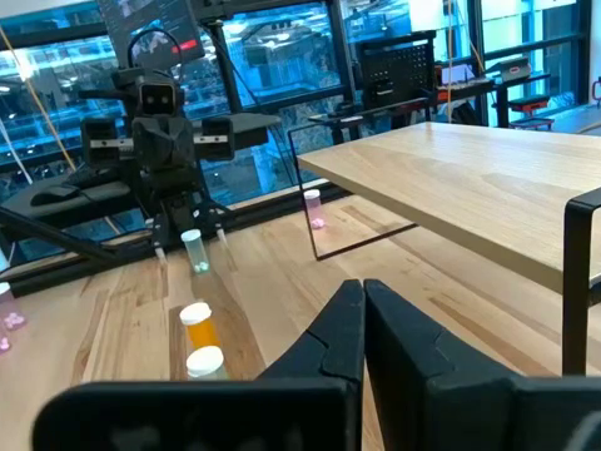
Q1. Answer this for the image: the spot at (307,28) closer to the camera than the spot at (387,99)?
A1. no

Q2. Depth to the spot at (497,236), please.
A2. 20 centimetres

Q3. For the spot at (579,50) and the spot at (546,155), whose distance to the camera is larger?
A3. the spot at (579,50)

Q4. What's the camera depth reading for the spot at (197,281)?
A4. 58 centimetres

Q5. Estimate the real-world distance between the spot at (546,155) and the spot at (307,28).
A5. 341 centimetres

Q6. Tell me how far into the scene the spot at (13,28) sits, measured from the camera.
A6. 274 centimetres

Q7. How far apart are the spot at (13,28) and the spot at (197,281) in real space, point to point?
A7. 308 centimetres

